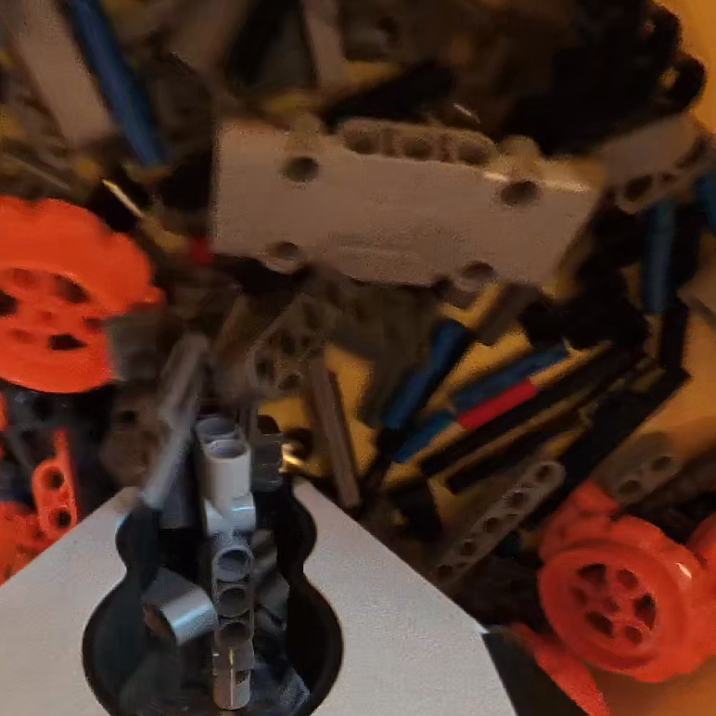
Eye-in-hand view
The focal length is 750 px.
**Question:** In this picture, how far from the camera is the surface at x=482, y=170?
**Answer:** 125 millimetres

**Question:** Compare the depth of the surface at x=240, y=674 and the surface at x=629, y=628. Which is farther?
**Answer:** the surface at x=629, y=628

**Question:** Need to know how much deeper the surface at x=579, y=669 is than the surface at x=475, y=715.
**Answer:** 96 millimetres

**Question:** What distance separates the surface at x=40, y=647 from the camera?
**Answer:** 81 millimetres

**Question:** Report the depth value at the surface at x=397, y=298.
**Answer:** 148 millimetres

